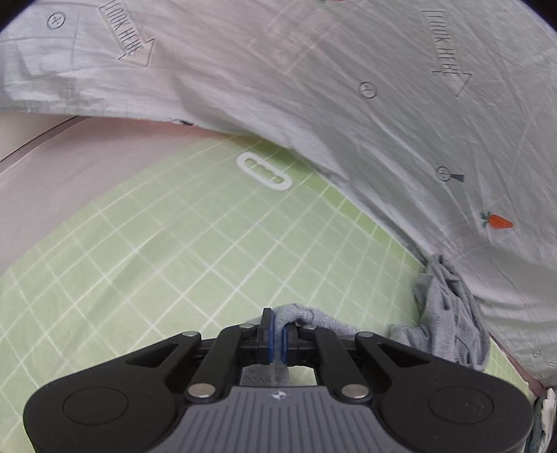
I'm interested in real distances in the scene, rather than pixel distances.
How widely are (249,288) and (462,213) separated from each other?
0.40m

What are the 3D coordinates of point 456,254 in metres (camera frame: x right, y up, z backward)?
(0.358, -0.001, -0.430)

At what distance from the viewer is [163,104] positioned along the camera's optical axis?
1.135 feet

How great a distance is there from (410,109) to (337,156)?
0.16 metres

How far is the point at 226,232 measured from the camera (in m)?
0.32

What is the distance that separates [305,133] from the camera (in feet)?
1.37

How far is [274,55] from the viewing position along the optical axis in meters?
0.33

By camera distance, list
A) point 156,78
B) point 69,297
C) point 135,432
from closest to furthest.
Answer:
point 135,432, point 69,297, point 156,78

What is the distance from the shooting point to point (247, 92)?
370mm

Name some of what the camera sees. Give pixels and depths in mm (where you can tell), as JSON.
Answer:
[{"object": "pale printed sheet", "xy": [348, 87], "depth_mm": 343}, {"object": "grey hoodie", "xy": [312, 318]}, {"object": "hood", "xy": [449, 313], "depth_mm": 335}, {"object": "white handle cut-out", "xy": [264, 170], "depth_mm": 412}]

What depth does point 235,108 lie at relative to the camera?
1.231 feet

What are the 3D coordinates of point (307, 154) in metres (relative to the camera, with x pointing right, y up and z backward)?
(0.052, 0.173, -0.426)

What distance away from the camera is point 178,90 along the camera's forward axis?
1.133 feet

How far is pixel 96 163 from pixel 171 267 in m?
0.21

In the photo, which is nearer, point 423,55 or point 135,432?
point 135,432

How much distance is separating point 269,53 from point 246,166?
0.654 feet

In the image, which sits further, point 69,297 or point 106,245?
point 106,245

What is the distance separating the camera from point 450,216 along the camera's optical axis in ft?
1.31
